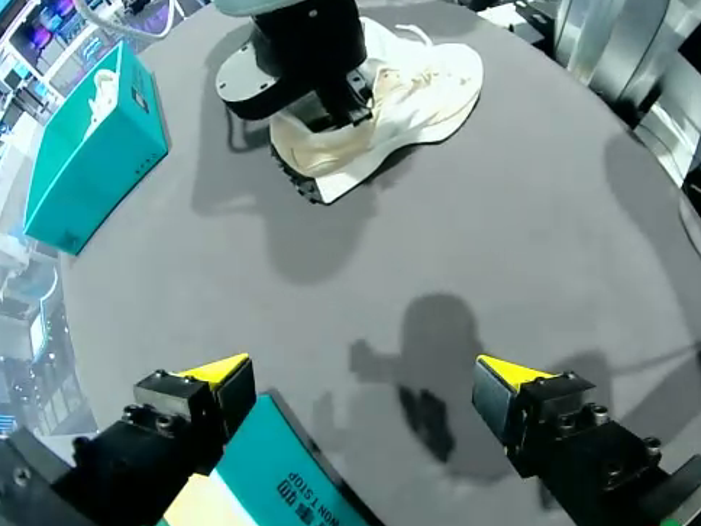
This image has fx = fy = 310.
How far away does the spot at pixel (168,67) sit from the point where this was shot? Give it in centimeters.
53.1 centimeters

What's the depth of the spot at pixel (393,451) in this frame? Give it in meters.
0.259 meters

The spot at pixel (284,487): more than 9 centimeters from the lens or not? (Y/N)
Y

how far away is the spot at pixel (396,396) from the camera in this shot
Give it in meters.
0.274 meters

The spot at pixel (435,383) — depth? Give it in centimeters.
27.0 centimeters

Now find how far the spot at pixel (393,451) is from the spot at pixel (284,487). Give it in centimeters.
11.5 centimeters

